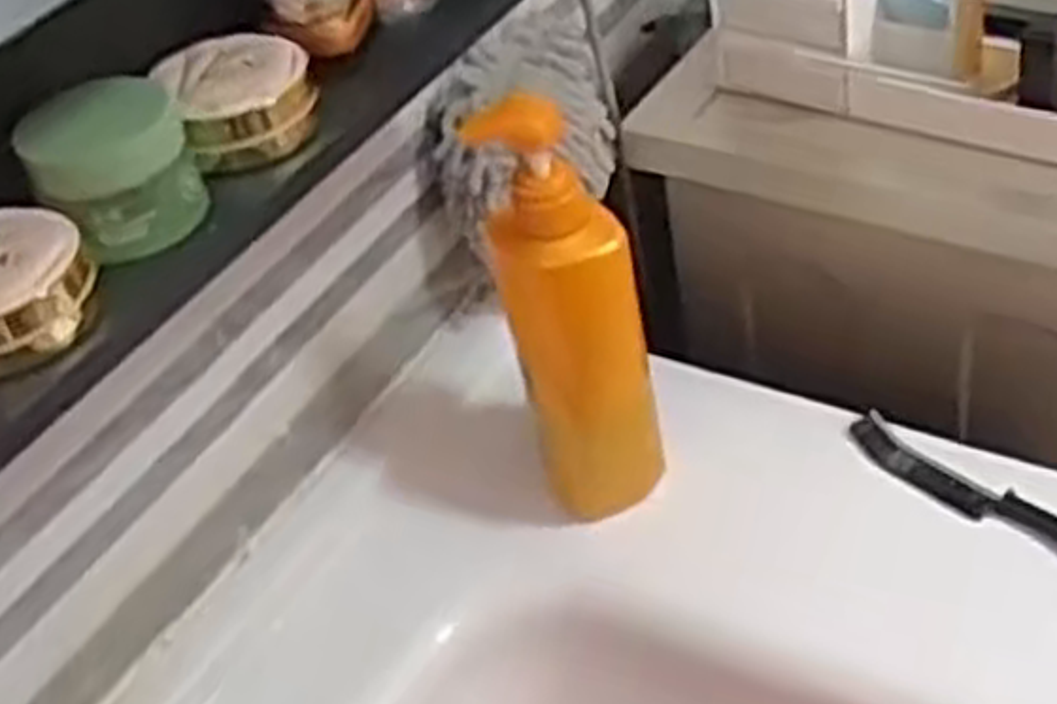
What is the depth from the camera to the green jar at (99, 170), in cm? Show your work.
Opposite edges: (76, 85), (158, 254)
Real size across the view ≈ 7.8 cm
Size in pixels = √((158 - 76)² + (254 - 85)²) = 188 px
Focal length ≈ 1440 px
Depth = focal length · real size / size in pixels = 1440 · 7.8 / 188 = 59.7 cm
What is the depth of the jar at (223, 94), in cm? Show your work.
Opposite edges: (148, 75), (309, 75)
Real size across the view ≈ 7.3 cm
Size in pixels = 309 - 148 = 161 px
Depth = focal length · real size / size in pixels = 1440 · 7.3 / 161 = 65.3 cm
